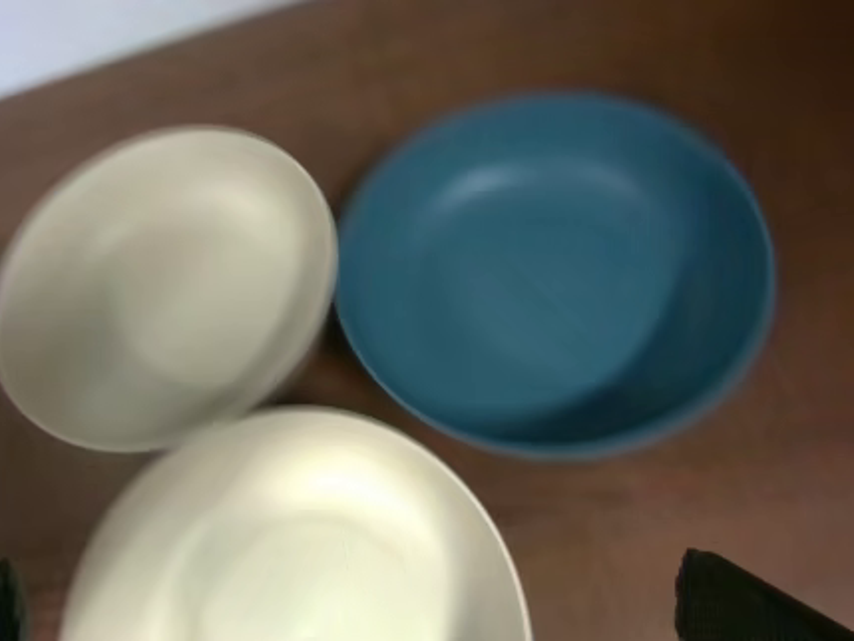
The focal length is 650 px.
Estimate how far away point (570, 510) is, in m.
0.303
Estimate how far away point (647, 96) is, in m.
0.388
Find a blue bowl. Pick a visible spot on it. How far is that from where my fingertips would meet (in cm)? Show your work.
Where the fingertips would meet: at (333, 593), depth ≈ 9.5 cm
Blue bowl: at (554, 285), depth ≈ 34.9 cm
Forward = object depth - fingertip depth = 34.9 - 9.5 = 25.4 cm
Right of the fingertips ≈ 11.9 cm
Down from the fingertips ≈ -7.3 cm
Distance = √(forward² + right² + down²) = √(25.4² + 11.9² + (-7.3)²) = 29.0 cm
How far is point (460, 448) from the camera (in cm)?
32.6
